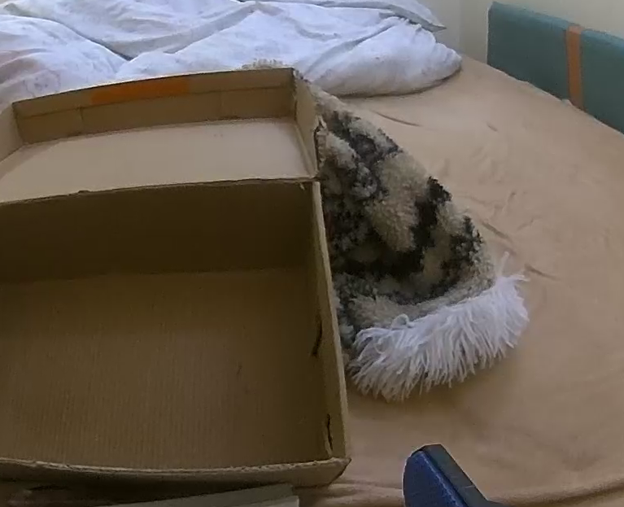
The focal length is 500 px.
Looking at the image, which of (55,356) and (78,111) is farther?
(78,111)

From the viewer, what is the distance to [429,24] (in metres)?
1.501

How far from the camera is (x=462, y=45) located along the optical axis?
183.3 cm

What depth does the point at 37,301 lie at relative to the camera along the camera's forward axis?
1.224ft

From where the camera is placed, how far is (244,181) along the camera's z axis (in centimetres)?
32.1

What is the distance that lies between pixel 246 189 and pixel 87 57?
998 mm

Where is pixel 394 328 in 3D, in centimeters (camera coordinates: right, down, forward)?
(6.2, 5.4, 36.5)

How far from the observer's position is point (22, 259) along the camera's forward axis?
35.5 centimetres

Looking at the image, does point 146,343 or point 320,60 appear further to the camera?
point 320,60

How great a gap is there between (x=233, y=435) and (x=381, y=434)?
0.349 feet

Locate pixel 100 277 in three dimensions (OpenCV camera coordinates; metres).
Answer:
(-0.174, 0.018, 0.388)

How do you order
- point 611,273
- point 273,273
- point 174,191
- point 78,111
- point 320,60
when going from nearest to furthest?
point 174,191 < point 273,273 < point 78,111 < point 611,273 < point 320,60

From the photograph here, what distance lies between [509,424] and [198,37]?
113.2 cm

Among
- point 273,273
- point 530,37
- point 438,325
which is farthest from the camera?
point 530,37

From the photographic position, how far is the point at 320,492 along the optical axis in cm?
29.6

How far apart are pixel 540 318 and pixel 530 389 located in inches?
3.80

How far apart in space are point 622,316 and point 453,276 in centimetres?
22.2

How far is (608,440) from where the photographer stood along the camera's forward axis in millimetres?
322

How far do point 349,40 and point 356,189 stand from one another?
91.8cm

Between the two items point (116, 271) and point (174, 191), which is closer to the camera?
point (174, 191)

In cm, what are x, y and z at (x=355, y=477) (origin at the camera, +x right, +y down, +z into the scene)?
(3.3, 14.5, 30.8)

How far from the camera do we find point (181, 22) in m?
1.231

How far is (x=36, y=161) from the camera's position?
378 millimetres
